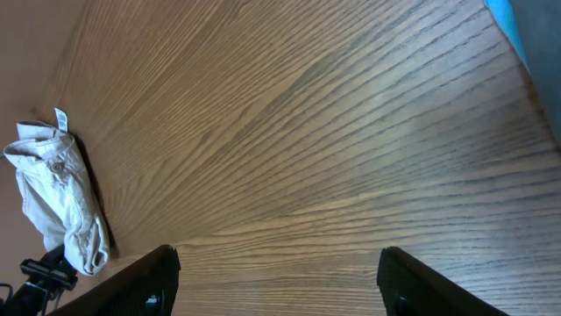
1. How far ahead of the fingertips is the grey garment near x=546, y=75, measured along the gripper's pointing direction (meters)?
0.072 meters
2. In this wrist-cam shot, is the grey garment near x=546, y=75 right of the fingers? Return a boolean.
true
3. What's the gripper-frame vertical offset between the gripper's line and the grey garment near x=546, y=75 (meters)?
up: 0.050 meters
